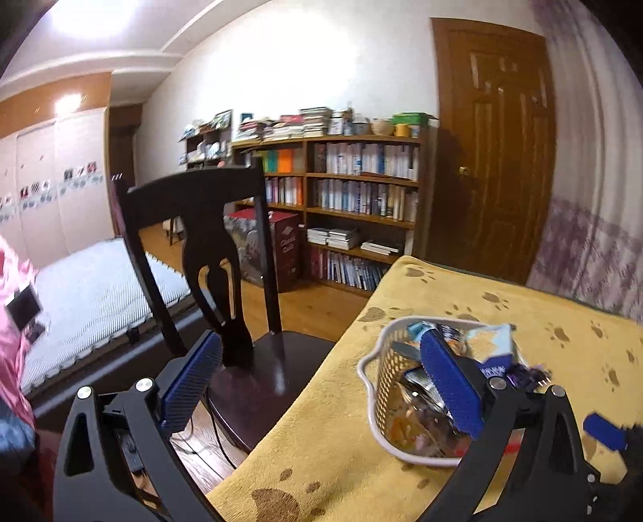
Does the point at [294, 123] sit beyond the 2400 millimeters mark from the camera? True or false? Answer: False
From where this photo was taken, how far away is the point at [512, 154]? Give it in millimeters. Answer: It's 1087 millimeters away.
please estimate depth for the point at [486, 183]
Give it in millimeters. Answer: 1260 millimeters from the camera.
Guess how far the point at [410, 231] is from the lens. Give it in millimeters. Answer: It's 1476 millimeters away.
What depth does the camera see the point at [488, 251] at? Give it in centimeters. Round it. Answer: The depth is 139 centimeters.
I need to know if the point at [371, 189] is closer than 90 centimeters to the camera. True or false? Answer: False
